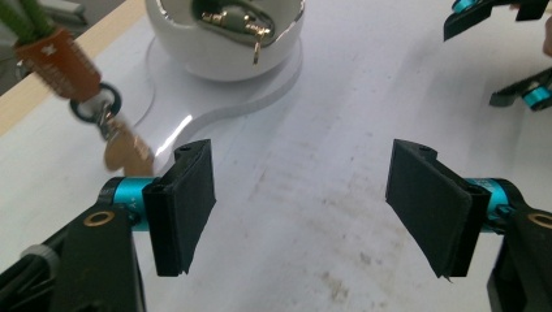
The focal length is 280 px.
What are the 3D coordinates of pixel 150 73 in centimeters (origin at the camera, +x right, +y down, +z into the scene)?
(-12.8, -8.5, 28.7)

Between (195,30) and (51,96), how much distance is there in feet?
0.647

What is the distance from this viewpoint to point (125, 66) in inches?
12.05

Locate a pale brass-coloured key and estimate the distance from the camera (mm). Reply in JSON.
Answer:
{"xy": [126, 152], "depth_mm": 188}

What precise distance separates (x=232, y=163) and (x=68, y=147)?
153 mm

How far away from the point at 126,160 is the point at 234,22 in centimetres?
11.9

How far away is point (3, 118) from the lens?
11.49 inches

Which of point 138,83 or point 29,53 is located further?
point 138,83

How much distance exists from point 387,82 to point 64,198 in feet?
1.039

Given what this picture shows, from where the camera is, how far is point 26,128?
0.268 metres

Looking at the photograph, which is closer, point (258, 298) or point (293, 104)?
point (258, 298)

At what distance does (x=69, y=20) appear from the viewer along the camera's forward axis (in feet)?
4.420

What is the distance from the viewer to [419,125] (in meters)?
0.265

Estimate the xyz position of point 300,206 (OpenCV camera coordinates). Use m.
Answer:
(0.019, 0.040, 0.225)

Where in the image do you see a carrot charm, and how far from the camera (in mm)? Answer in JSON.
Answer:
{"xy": [59, 61], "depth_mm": 133}

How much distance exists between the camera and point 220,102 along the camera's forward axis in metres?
0.262

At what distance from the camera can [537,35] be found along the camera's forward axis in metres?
0.327

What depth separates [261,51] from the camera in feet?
0.715

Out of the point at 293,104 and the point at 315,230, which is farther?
the point at 293,104
